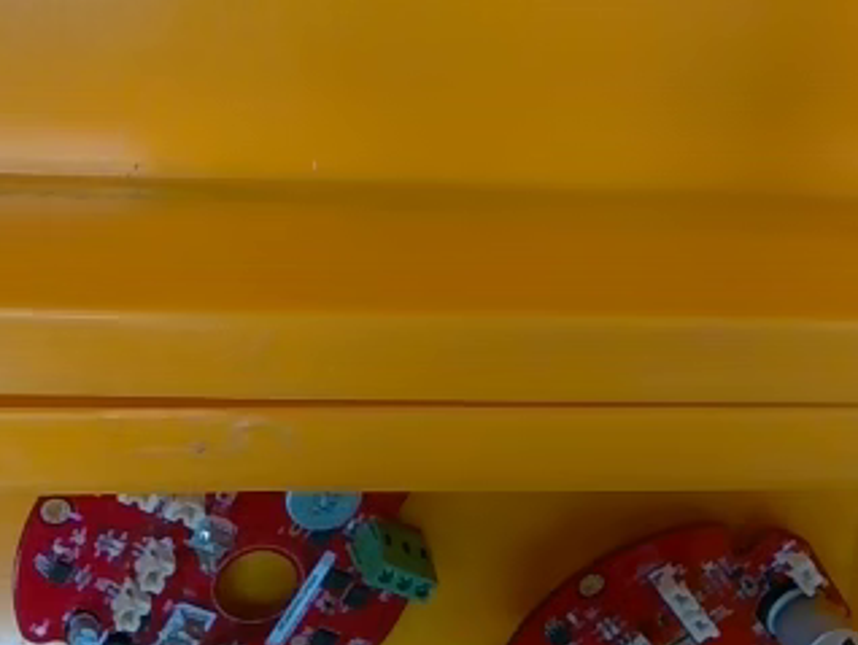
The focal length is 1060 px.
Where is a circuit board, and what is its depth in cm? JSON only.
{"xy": [133, 600], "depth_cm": 22.9}
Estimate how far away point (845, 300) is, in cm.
17.9
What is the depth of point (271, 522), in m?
0.23
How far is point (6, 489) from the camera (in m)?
0.17
